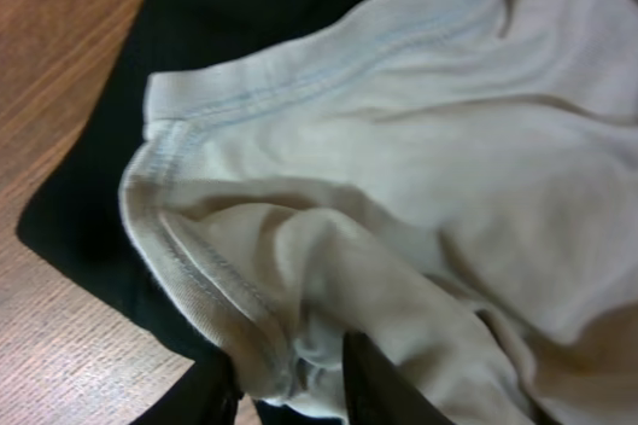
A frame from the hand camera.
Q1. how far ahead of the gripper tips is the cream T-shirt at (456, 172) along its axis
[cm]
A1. about 3cm

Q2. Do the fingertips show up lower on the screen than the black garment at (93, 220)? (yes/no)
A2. yes

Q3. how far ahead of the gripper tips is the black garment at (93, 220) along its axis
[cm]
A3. about 6cm

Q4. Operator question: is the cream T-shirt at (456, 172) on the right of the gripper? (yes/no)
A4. yes

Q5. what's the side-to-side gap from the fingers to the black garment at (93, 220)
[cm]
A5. 7cm to the left

